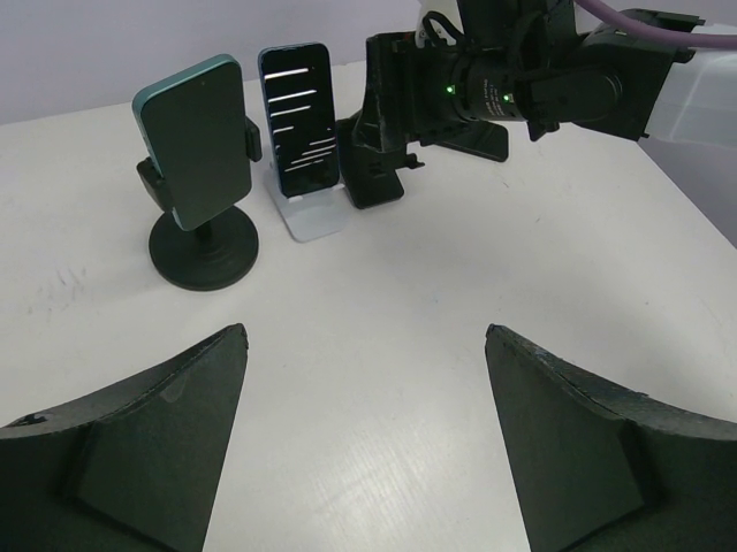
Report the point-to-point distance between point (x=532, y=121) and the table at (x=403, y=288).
0.236 m
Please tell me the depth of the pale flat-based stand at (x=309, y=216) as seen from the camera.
0.531 m
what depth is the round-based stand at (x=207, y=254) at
0.469 m
